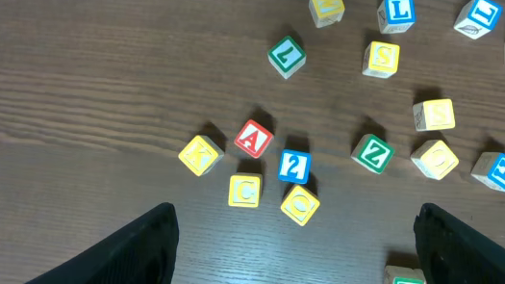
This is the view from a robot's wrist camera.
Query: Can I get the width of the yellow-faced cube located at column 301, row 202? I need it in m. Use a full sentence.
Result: The width across the yellow-faced cube located at column 301, row 202 works out to 0.031 metres.
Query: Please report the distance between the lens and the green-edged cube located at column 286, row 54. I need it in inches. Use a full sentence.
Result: The camera is separated from the green-edged cube located at column 286, row 54 by 12.8 inches.
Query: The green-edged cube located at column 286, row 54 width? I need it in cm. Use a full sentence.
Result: The physical width of the green-edged cube located at column 286, row 54 comes out to 3.3 centimetres.
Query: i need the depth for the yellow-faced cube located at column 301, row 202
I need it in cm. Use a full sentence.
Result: In camera coordinates, the yellow-faced cube located at column 301, row 202 has a depth of 30.9 centimetres.
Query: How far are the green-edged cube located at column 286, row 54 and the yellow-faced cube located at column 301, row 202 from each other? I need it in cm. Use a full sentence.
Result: distance from the green-edged cube located at column 286, row 54 to the yellow-faced cube located at column 301, row 202 is roughly 15.1 centimetres
